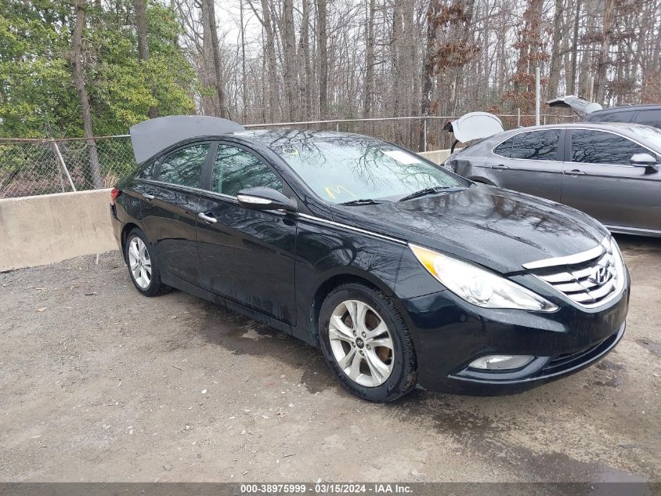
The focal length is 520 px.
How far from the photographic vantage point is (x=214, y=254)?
401 centimetres

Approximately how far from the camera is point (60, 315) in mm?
4971

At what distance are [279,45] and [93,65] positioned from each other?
14.8 metres

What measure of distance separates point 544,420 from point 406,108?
20219 mm

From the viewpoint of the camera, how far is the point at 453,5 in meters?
16.2

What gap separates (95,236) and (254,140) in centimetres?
397

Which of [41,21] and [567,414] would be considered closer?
[567,414]

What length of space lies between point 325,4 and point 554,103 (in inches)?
439

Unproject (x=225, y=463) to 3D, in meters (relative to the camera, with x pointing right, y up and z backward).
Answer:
(-0.54, -1.10, -2.67)

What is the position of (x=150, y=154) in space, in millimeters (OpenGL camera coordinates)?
(-2274, 1179, -6608)

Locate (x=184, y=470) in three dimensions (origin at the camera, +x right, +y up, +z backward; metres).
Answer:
(-0.74, -1.12, -2.63)

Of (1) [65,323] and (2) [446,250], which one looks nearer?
(2) [446,250]

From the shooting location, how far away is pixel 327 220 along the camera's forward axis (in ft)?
10.5

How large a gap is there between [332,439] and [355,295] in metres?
0.79

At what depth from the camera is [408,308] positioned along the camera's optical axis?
2.73 metres

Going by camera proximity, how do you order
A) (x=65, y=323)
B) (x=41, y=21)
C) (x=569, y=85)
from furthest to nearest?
(x=569, y=85), (x=41, y=21), (x=65, y=323)

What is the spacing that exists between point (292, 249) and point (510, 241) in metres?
1.32

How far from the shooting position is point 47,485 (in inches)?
102

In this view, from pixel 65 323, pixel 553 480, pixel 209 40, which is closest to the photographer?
pixel 553 480

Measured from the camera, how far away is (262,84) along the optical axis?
28622 millimetres

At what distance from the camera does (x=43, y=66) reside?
12.7m

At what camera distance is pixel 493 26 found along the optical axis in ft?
80.5

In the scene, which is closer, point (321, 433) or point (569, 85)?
point (321, 433)
